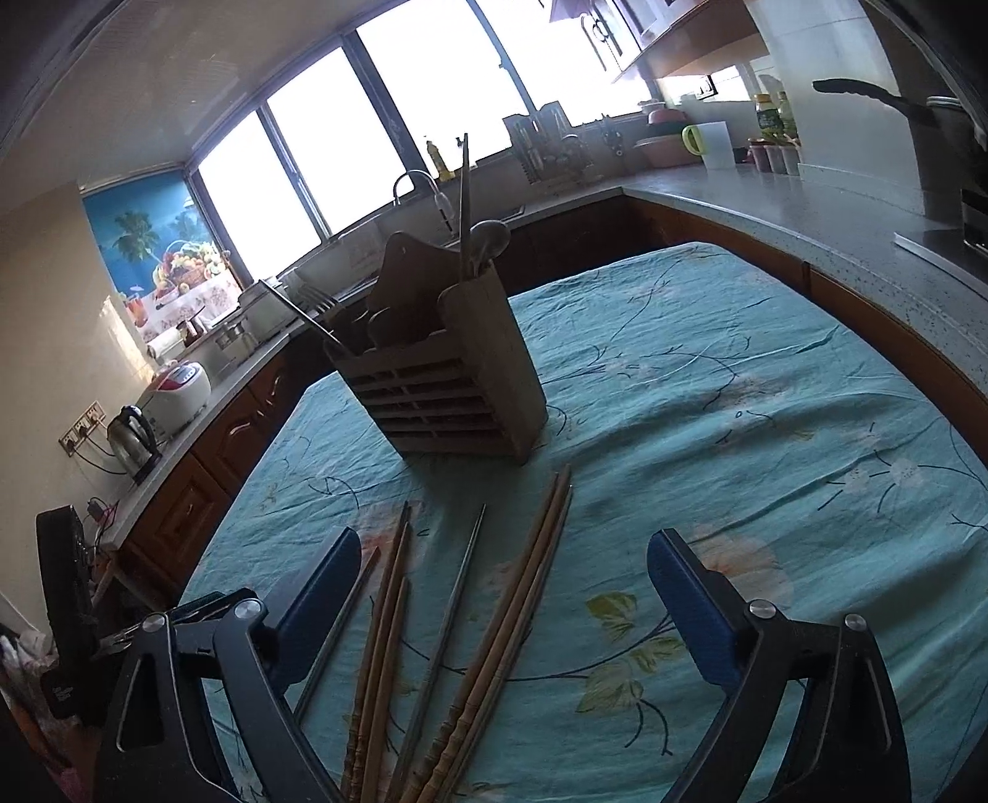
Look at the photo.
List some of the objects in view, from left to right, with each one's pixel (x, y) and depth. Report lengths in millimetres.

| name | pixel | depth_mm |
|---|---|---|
| wooden chopstick | [322, 658] | 204 |
| wooden chopstick | [388, 605] | 220 |
| wooden chopstick | [465, 273] | 238 |
| wooden utensil holder | [472, 386] | 252 |
| wooden chopstick | [485, 713] | 146 |

